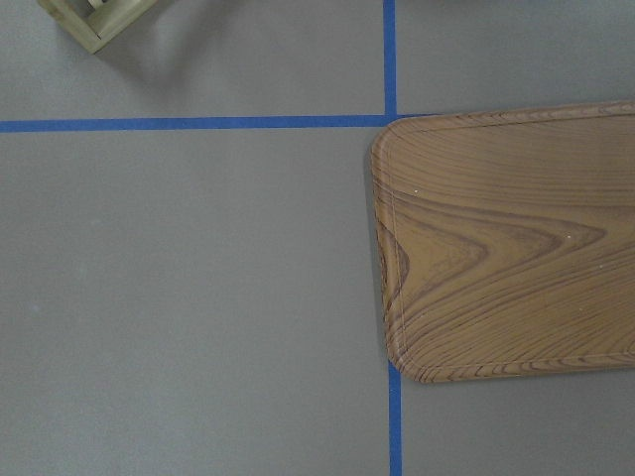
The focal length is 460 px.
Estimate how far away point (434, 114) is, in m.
0.39
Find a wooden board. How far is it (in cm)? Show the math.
Pixel: (506, 208)
Opposite edges: (501, 112), (521, 374)
Size in pixels = √((521 - 501)² + (374 - 112)²) = 263 px
Physical size ≈ 21.1 cm
Distance = focal length · physical size / size in pixels = 460 · 21.1 / 263 = 36.9 cm
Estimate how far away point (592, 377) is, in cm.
37.6
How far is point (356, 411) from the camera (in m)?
0.38
